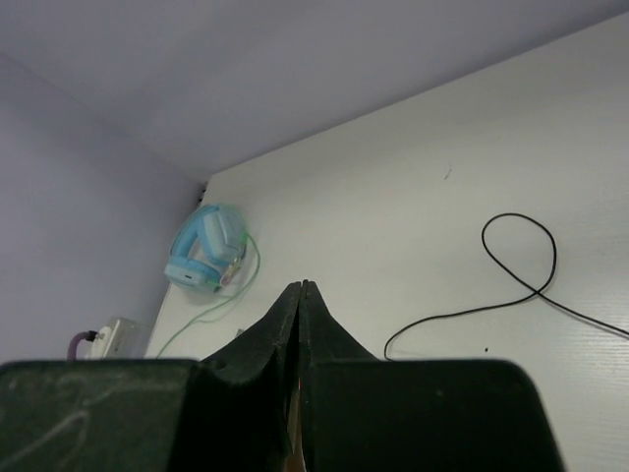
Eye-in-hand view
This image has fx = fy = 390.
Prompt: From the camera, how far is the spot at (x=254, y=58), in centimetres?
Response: 66.7 cm

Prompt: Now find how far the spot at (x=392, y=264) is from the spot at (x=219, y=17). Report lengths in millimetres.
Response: 468 mm

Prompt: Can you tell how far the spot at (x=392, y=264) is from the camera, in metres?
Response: 0.529 m

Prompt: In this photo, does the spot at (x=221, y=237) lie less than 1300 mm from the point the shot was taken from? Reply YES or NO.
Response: YES

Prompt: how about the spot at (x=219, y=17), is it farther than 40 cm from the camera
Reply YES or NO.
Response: YES

